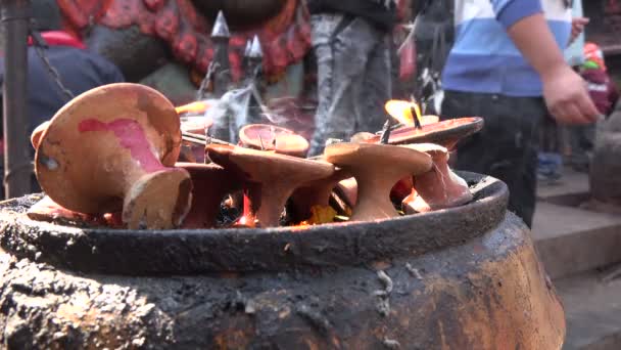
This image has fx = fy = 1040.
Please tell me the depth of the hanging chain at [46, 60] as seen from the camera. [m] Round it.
1.93 meters.
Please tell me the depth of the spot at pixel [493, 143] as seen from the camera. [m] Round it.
2.10 meters.
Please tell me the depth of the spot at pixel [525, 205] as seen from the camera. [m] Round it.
2.14 meters.
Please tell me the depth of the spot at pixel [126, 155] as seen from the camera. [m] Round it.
1.20 meters.
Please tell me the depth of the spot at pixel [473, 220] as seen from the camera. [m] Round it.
1.21 meters.
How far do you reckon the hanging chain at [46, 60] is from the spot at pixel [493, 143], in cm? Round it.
89 centimeters.
